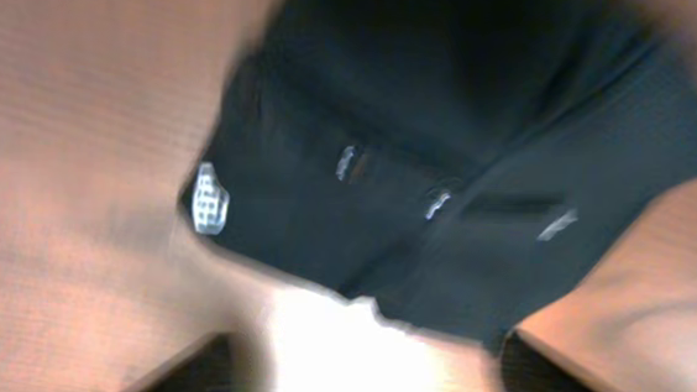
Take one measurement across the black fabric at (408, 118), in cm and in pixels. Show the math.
Actual size ~ 22.9 cm
Opposite edges: (254, 53), (636, 216)
Size in the image = sqrt((636 - 254)**2 + (216 - 53)**2) = 415 px
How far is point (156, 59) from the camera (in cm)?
19.5
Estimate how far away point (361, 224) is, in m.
0.22
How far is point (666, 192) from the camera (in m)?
0.23
